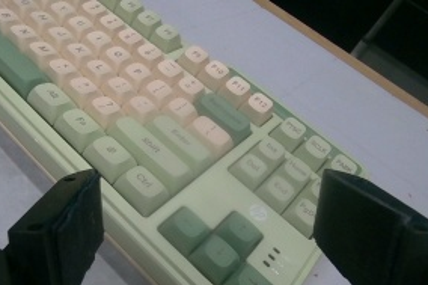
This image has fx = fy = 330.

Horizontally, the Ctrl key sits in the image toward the left.
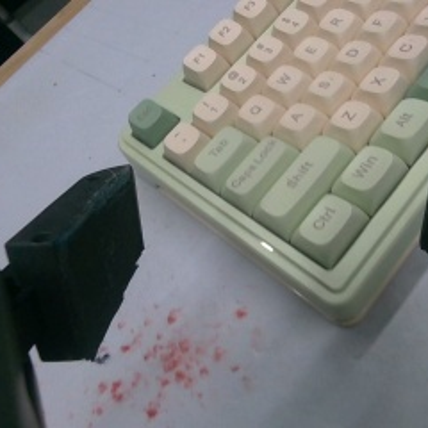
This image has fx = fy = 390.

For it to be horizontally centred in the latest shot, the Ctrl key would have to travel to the left.
